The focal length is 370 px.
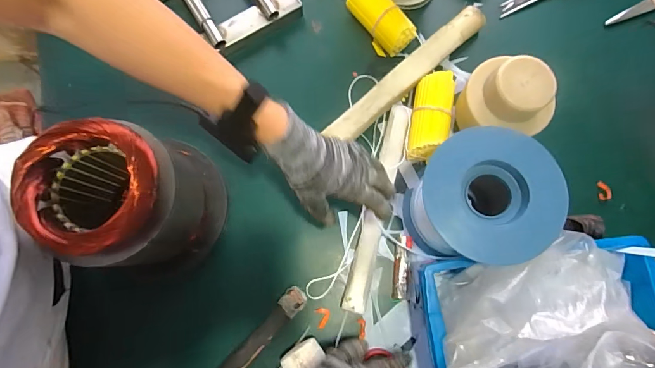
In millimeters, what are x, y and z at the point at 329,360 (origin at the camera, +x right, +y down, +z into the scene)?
(2, 198, 417)

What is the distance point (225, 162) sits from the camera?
1.832 ft

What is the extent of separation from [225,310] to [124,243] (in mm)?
198

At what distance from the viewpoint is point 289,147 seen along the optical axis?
35.2 cm

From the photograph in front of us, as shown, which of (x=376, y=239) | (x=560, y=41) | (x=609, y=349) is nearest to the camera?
(x=609, y=349)

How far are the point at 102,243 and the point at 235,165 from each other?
23.2 cm

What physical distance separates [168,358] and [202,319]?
2.53 inches

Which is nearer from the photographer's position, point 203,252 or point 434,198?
point 434,198

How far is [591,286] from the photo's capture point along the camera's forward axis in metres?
0.406

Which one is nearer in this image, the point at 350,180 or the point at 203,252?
the point at 350,180

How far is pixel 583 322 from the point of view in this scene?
1.241ft

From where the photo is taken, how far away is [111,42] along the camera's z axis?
290 mm

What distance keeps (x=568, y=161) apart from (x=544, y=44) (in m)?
0.187

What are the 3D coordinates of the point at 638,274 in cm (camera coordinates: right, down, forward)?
(38.6, 11.3, 46.2)

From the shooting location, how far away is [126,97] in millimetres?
566

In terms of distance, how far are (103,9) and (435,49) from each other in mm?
432

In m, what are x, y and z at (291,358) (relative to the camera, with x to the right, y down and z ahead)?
(-0.044, 0.211, 0.449)

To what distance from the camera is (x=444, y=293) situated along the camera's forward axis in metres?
0.460

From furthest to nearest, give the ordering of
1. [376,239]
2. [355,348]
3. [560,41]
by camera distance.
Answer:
[560,41]
[376,239]
[355,348]

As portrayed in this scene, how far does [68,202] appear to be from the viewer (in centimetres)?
40.7

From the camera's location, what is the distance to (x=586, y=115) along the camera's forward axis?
0.561 meters

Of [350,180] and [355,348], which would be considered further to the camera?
[355,348]

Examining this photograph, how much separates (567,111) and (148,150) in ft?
1.914
